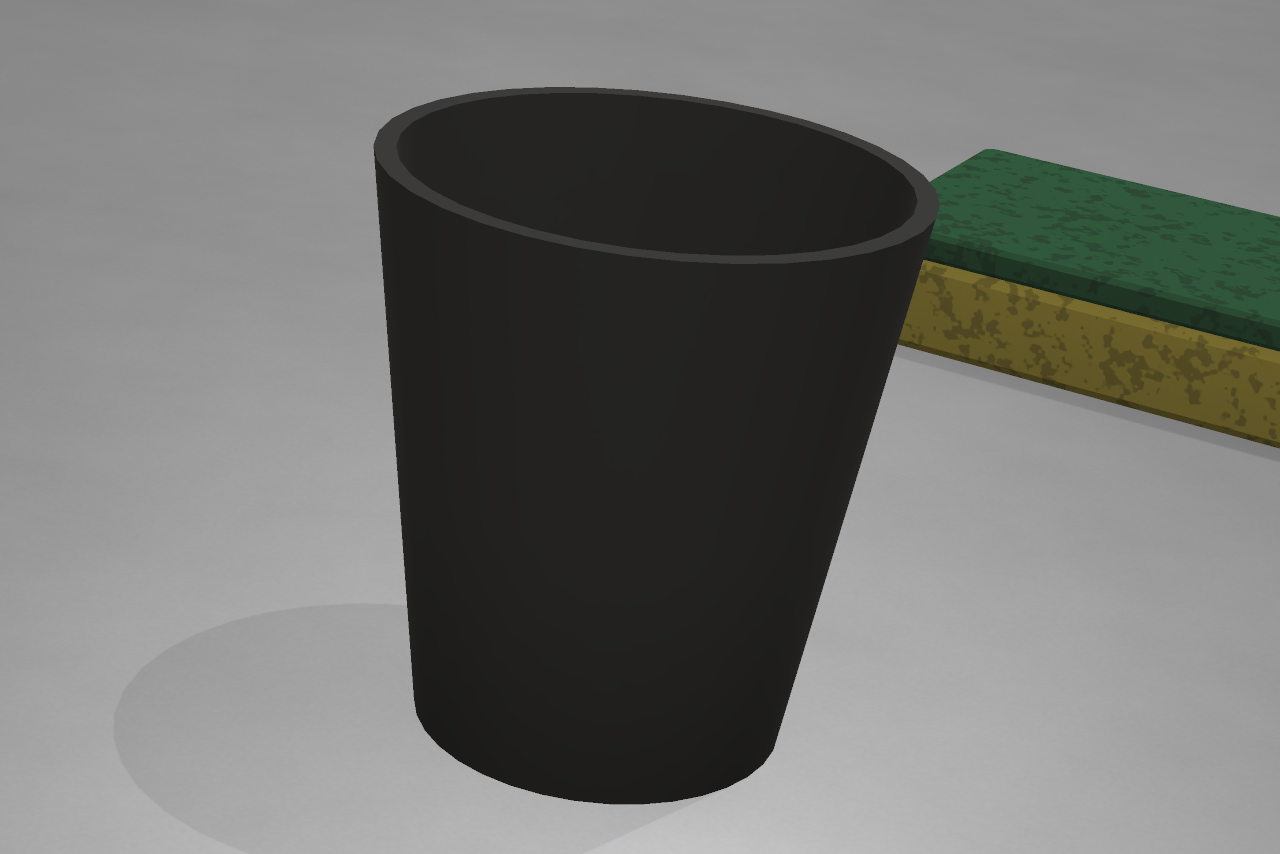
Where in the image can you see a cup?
[629,418]

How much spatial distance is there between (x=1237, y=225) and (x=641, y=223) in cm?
20.8

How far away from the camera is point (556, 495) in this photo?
13.49 inches

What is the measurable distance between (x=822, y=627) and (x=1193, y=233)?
17.1 cm

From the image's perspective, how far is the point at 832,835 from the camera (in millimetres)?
365

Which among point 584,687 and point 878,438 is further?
point 878,438

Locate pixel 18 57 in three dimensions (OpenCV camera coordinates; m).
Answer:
(-0.156, -0.093, 0.673)

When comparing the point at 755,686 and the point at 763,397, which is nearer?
the point at 763,397

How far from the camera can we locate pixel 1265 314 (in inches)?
20.07

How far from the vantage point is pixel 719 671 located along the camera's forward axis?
359 millimetres

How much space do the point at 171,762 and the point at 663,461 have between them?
0.270 feet

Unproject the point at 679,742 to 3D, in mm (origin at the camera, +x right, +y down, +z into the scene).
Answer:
(5, 43, 363)

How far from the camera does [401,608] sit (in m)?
0.414

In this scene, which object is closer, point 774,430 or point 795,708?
point 774,430

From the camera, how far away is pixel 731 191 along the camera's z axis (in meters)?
0.393

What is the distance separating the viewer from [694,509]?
0.343 m

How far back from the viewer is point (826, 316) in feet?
1.102
